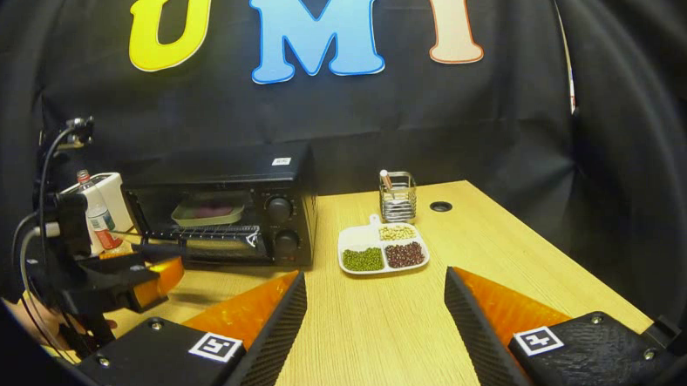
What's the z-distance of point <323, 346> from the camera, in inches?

That's 12.0in.

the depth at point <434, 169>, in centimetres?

Roughly 70.6cm.

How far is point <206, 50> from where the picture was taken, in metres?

Roughly 0.553m from the viewpoint.

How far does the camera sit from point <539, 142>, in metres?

It's 0.673m away.

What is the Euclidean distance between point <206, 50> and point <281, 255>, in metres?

Just about 0.577m.

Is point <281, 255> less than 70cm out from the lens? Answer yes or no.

yes

